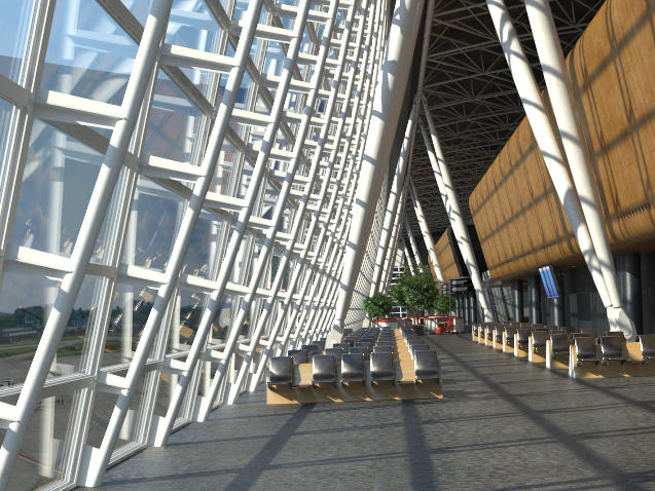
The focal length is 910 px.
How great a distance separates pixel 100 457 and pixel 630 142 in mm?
15225

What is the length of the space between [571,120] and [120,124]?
1865cm

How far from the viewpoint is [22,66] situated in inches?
251

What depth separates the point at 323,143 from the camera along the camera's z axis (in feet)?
56.4

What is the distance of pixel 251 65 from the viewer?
13755mm

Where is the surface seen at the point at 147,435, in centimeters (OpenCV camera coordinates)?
(-235, 248, 1161)

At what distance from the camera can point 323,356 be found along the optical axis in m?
16.9

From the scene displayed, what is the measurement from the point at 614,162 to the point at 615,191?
2.95ft

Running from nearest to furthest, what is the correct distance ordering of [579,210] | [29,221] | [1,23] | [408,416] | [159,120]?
[1,23] < [29,221] < [159,120] < [408,416] < [579,210]

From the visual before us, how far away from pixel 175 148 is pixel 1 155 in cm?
447

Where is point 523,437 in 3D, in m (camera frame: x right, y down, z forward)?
(2.44, 2.38, 11.16)

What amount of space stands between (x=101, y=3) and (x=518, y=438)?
6986 millimetres

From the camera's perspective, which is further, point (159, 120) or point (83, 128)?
point (159, 120)

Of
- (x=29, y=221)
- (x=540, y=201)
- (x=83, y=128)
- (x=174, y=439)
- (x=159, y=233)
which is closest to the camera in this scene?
(x=29, y=221)

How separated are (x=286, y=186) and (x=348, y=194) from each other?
1366 centimetres

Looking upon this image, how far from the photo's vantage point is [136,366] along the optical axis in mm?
8945

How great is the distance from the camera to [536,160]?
30981 mm

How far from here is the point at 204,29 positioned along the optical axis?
1101 centimetres

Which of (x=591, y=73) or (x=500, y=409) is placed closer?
(x=500, y=409)

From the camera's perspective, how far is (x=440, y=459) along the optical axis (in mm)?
9727

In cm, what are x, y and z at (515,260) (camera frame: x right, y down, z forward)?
(854, 72, 4169)

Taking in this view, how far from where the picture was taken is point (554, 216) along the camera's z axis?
30.5 m

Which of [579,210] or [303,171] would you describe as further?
[579,210]
